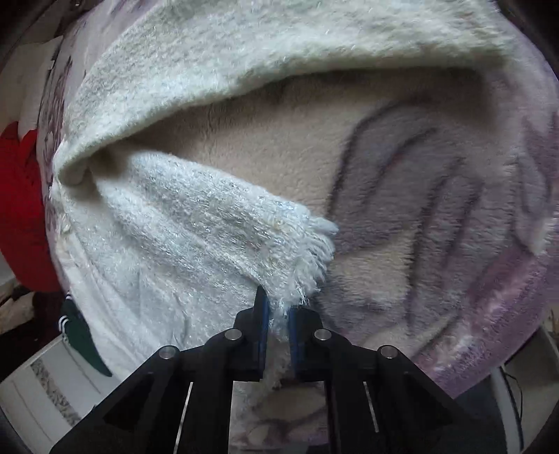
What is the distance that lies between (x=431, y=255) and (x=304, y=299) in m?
0.068

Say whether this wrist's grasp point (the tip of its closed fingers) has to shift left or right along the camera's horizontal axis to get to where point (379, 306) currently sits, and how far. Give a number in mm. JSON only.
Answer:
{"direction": "right", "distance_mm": 51}

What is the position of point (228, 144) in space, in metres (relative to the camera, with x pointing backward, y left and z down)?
(-0.109, 0.028, -0.051)

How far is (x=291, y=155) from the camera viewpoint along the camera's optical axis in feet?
0.324

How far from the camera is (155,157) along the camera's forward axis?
0.367 ft

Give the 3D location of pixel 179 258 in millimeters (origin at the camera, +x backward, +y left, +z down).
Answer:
(-115, 58, 12)

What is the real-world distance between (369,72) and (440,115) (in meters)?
0.042

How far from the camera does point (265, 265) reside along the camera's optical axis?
10.3 cm

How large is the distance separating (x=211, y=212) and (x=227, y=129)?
0.156 ft

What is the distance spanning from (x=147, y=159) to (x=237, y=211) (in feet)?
0.248

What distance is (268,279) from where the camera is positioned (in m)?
0.102

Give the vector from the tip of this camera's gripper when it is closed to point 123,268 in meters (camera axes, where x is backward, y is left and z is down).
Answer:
(-0.006, 0.123, -0.013)

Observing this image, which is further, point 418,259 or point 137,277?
point 137,277

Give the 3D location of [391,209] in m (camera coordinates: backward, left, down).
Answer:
(-0.091, -0.052, -0.013)

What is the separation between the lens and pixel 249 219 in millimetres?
99

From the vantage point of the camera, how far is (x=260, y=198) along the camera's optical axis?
0.099 metres

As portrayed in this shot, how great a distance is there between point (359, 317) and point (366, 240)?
0.042m

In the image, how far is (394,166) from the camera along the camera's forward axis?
0.086 metres

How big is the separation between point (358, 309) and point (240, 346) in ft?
0.214

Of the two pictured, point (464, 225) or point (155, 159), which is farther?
point (155, 159)

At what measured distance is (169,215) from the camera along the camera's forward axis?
0.375 feet

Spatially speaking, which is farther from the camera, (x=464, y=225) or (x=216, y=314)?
(x=216, y=314)

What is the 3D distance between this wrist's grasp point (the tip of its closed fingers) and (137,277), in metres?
0.106

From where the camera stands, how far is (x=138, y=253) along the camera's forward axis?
5.01 inches
